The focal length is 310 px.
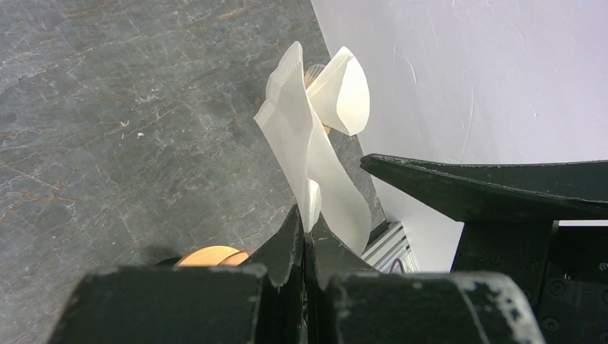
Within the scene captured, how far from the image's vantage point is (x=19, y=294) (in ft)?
1.113

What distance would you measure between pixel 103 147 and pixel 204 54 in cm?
23.7

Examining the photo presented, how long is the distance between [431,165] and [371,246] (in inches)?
25.94

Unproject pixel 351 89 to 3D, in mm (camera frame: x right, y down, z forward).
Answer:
(57, -112, 416)

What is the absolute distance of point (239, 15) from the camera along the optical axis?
2.007 feet

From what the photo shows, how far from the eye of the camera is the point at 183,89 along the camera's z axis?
50.8cm

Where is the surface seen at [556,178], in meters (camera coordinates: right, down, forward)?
(0.101, 0.002, 0.125)

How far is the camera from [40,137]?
1.228 ft

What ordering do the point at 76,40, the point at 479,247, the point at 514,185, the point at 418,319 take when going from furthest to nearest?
the point at 76,40 → the point at 479,247 → the point at 514,185 → the point at 418,319

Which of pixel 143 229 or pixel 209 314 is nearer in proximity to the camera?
pixel 209 314

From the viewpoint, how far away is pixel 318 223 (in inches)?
4.56

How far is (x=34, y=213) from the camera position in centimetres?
35.8

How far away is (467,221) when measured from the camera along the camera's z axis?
0.174m

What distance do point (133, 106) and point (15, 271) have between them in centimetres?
24.5

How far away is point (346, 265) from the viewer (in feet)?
0.258

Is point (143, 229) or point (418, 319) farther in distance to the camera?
point (143, 229)

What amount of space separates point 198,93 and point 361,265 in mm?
514

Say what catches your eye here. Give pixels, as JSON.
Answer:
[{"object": "coffee filter", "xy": [316, 143]}]
